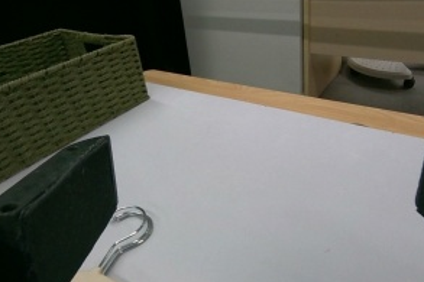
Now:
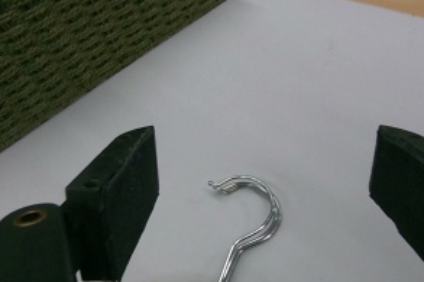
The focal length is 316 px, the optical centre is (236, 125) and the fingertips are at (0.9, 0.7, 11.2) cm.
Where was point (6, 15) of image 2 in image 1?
out of view
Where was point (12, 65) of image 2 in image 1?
out of view
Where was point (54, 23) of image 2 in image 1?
[7, 116]
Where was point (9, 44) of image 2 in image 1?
out of view
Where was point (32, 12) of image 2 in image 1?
out of view
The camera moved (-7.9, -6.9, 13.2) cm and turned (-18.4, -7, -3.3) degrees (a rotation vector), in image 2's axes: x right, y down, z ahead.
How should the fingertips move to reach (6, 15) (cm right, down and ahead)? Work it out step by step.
Same point in image 1: out of view, so can't triangulate
Estimated depth: about 25.7 cm
Right of the camera: about -19.0 cm
Down from the camera: about -9.1 cm
From the fingertips = (right, down, depth) - fingertips = (-19.0, -9.1, 25.7) - (0.9, 0.7, 11.2) = (-19.9, -9.8, 14.5) cm
Between the fingers? no
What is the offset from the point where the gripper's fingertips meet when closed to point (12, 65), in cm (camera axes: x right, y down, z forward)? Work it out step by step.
Same point in image 1: out of view, so can't triangulate
Estimated depth: about 27.5 cm
Right of the camera: about -19.8 cm
Down from the camera: about -5.3 cm
From the fingertips = (right, down, depth) - fingertips = (-19.8, -5.3, 27.5) - (0.9, 0.7, 11.2) = (-20.7, -6.0, 16.3) cm
Between the fingers? no
